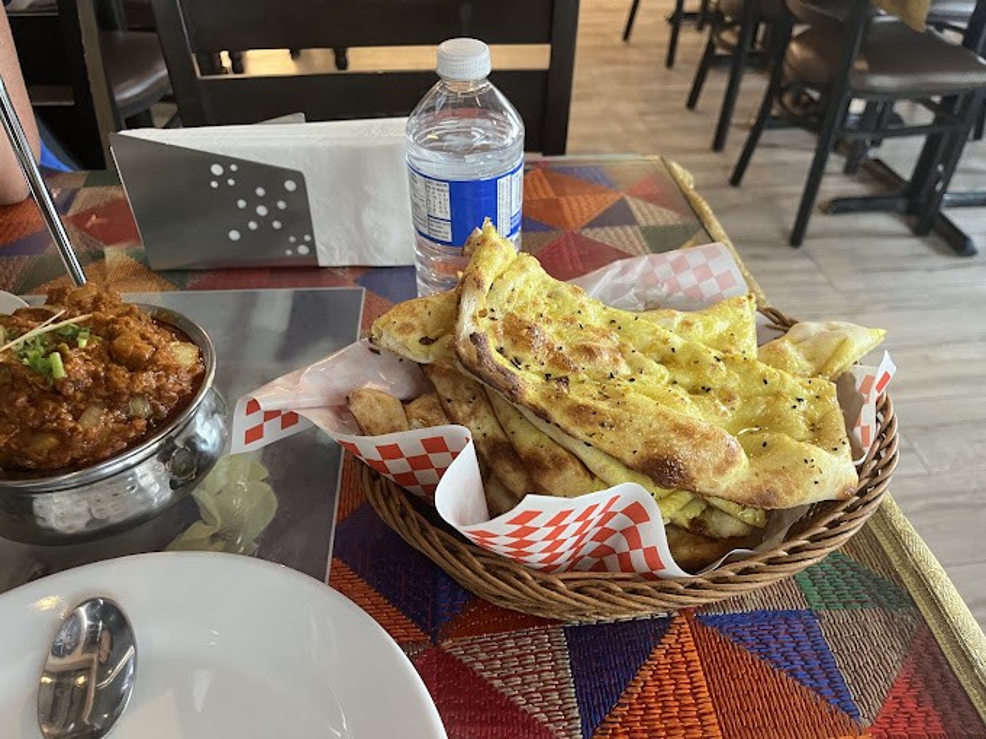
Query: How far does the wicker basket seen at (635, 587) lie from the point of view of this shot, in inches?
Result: The camera is 16.9 in from the wicker basket seen at (635, 587).
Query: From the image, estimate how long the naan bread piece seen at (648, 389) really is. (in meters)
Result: I make the naan bread piece seen at (648, 389) about 0.205 m.
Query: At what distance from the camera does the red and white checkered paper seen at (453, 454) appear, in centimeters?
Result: 45.2 cm or so.
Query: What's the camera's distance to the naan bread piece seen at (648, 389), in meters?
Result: About 0.481 m.
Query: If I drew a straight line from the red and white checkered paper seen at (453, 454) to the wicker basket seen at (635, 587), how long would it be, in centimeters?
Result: Looks like 9.8 cm.
